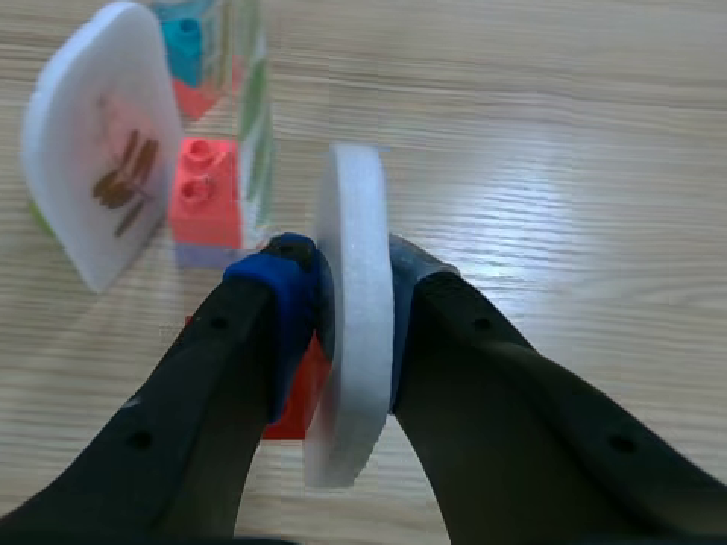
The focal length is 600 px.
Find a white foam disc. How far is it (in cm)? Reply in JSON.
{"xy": [349, 223], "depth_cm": 12.3}
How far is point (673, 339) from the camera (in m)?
0.227
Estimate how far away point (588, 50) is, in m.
0.295
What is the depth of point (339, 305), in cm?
12.1
